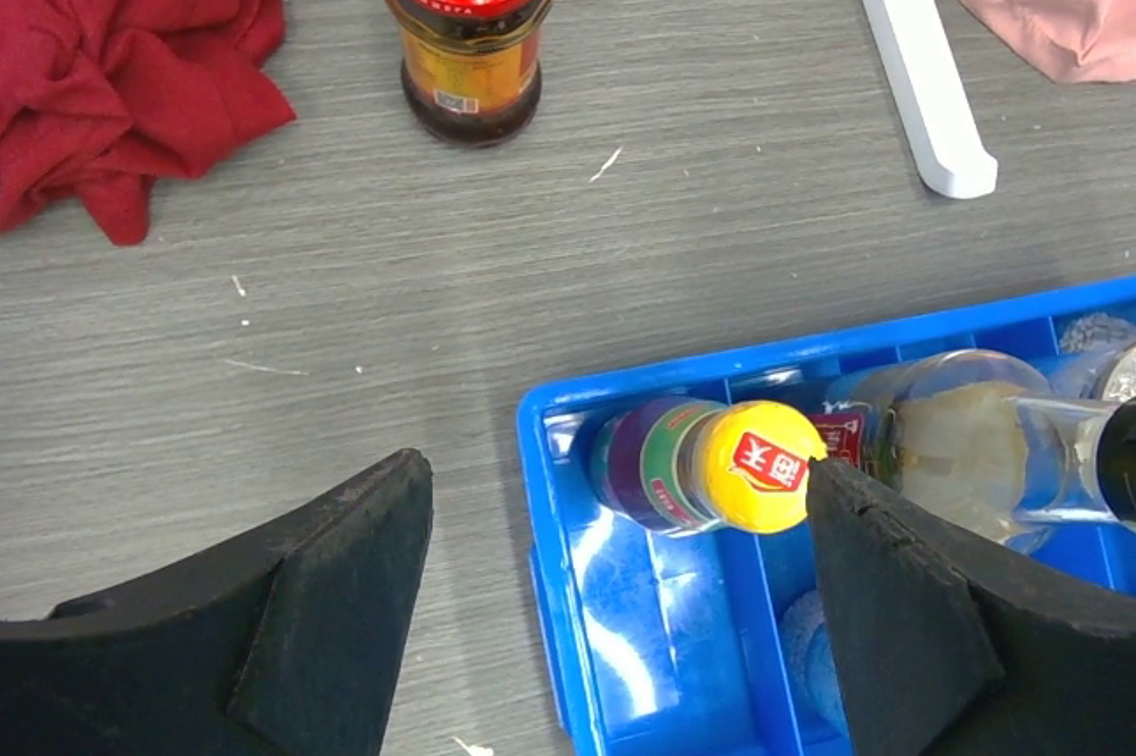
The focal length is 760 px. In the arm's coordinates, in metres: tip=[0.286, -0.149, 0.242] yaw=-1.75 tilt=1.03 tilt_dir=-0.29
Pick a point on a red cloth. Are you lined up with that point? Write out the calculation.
Red cloth: pixel (58, 74)
Where the gripper would land if lowered straight down: (550, 477)
Offset right in the picture ≈ -0.188 m
Offset up in the picture ≈ 0.151 m
Picture right, in the arm's axes = (cos(yaw), sin(yaw)) = (cos(-1.75), sin(-1.75)) = (-0.178, -0.984)
Picture up, in the arm's axes = (-sin(yaw), cos(yaw)) = (0.984, -0.178)
Move = offset right × picture right + offset up × picture up = -0.188 × (-0.178, -0.984) + 0.151 × (0.984, -0.178) = (0.182, 0.158) m
New position = tip + move = (0.286, -0.149) + (0.182, 0.158) = (0.468, 0.009) m
Distance to move = √(0.182² + 0.158²) = 0.241 m
Lined up (within 0.02 m)? 0.241 ≥ 0.02, so no
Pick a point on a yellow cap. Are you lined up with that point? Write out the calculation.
Yellow cap: pixel (758, 468)
Where the gripper would land if lowered straight down: (550, 477)
Offset right in the picture ≈ 0.042 m
Offset up in the picture ≈ 0.000 m
Picture right, in the arm's axes = (cos(yaw), sin(yaw)) = (cos(-1.75), sin(-1.75)) = (-0.178, -0.984)
Picture up, in the arm's axes = (-sin(yaw), cos(yaw)) = (0.984, -0.178)
Move = offset right × picture right + offset up × picture up = 0.042 × (-0.178, -0.984) + 0.000 × (0.984, -0.178) = (-0.007, -0.041) m
New position = tip + move = (0.286, -0.149) + (-0.007, -0.041) = (0.279, -0.190) m
Distance to move = √((-0.007)² + (-0.041)²) = 0.042 m
Lined up (within 0.02 m)? 0.042 ≥ 0.02, so no
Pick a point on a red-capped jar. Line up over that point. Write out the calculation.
Red-capped jar: pixel (466, 37)
Where the gripper would land if lowered straight down: (550, 477)
Offset right in the picture ≈ -0.035 m
Offset up in the picture ≈ 0.155 m
Picture right, in the arm's axes = (cos(yaw), sin(yaw)) = (cos(-1.75), sin(-1.75)) = (-0.178, -0.984)
Picture up, in the arm's axes = (-sin(yaw), cos(yaw)) = (0.984, -0.178)
Move = offset right × picture right + offset up × picture up = -0.035 × (-0.178, -0.984) + 0.155 × (0.984, -0.178) = (0.159, 0.007) m
New position = tip + move = (0.286, -0.149) + (0.159, 0.007) = (0.445, -0.142) m
Distance to move = √(0.159² + 0.007²) = 0.159 m
Lined up before the move (within 0.02 m)? 0.159 ≥ 0.02, so no
